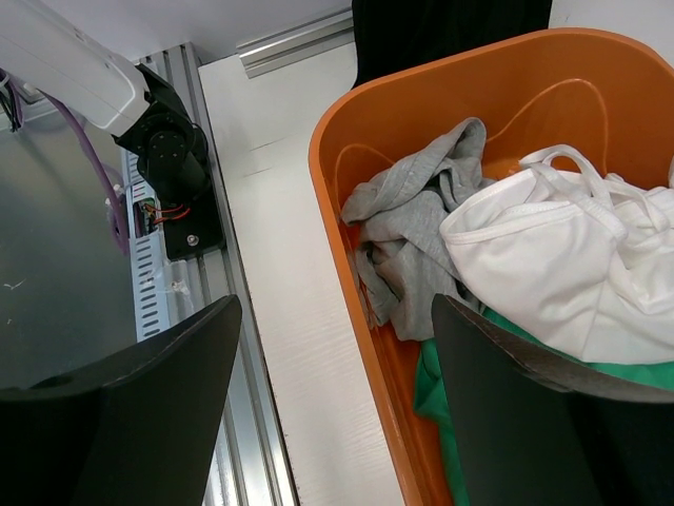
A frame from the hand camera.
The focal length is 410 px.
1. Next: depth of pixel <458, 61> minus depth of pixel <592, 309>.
8.2 cm more distance.
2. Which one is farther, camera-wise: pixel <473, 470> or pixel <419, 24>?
Farther: pixel <419, 24>
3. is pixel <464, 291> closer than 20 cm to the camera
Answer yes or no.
no
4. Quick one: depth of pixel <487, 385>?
Estimated at 9.7 cm.
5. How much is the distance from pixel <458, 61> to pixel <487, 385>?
They're about 30.7 cm apart.
